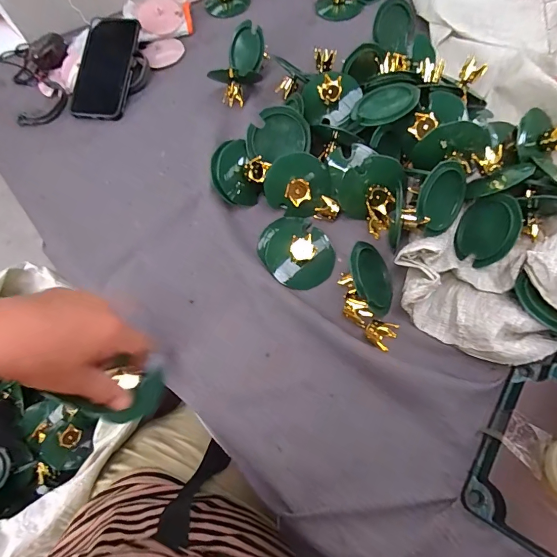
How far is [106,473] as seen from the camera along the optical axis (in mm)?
476

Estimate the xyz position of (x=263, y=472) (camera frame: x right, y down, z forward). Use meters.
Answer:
(-0.014, 0.176, 0.343)

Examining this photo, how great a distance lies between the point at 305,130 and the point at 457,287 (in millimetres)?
241

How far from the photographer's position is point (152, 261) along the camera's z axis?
1.438ft

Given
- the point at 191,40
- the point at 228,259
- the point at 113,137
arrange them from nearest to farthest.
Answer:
1. the point at 228,259
2. the point at 113,137
3. the point at 191,40

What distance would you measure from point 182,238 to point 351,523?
333 millimetres

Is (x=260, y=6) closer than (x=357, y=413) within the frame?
No

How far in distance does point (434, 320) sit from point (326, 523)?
0.21 m

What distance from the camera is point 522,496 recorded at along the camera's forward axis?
29.1cm

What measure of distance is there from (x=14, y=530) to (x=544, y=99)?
78.6 cm

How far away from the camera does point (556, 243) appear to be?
0.36 meters

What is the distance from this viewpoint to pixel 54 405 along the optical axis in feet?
2.00

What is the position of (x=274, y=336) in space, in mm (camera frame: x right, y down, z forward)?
(-4, 59, 389)

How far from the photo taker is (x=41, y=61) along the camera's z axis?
1.923ft

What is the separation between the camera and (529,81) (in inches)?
17.35

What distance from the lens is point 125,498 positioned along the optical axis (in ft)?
1.32

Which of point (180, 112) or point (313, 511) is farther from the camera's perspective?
point (180, 112)

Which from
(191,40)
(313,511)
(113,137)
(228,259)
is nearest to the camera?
(313,511)

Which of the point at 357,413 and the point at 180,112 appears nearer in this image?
the point at 357,413

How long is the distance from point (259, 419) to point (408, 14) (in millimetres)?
580

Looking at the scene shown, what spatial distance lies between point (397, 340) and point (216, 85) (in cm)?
44.3

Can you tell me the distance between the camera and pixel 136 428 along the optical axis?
51.6 centimetres

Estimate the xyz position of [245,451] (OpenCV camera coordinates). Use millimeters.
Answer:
(-31, 162, 354)
